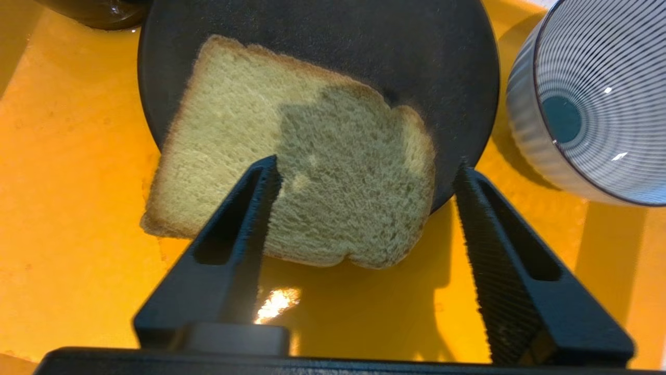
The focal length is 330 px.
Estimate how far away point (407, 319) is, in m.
0.194
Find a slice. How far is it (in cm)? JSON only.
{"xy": [267, 105], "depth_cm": 16.4}
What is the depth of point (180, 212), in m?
0.151
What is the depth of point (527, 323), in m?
0.072
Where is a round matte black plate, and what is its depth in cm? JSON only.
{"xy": [412, 46], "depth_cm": 19.4}
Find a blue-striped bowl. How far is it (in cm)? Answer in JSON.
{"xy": [586, 90], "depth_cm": 20.4}
